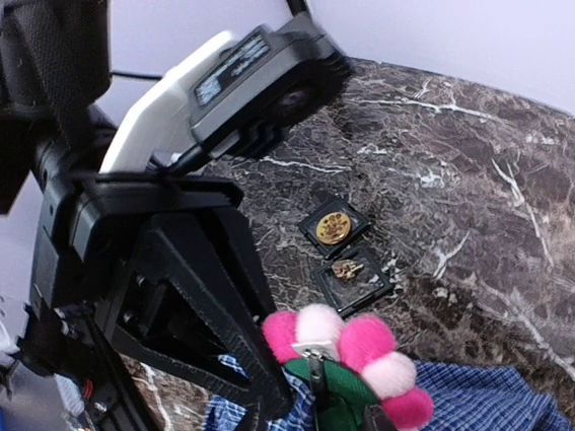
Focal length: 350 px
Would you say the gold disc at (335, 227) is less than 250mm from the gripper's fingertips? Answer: No
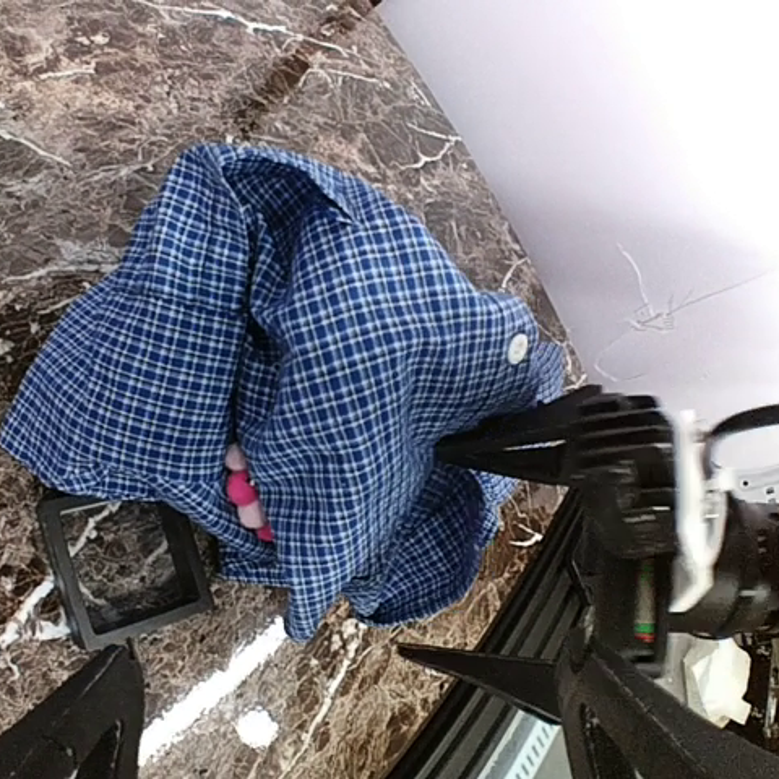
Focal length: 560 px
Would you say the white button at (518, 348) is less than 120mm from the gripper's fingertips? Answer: No
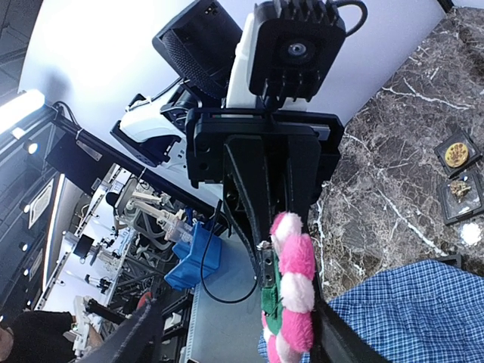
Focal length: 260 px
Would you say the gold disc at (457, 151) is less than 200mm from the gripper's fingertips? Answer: No
